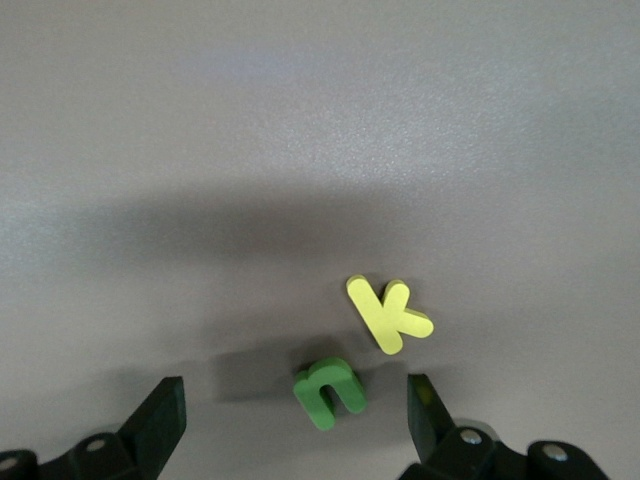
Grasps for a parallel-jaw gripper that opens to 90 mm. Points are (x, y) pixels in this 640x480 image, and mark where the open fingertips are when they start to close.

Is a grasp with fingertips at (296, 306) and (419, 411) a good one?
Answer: No

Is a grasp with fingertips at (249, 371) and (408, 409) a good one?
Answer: Yes

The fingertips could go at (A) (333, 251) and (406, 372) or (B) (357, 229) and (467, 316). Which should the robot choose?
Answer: A

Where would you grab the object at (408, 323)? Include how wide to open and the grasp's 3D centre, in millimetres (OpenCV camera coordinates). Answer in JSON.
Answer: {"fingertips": [[339, 332], [436, 276]], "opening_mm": 44, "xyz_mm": [26, 25, 151]}

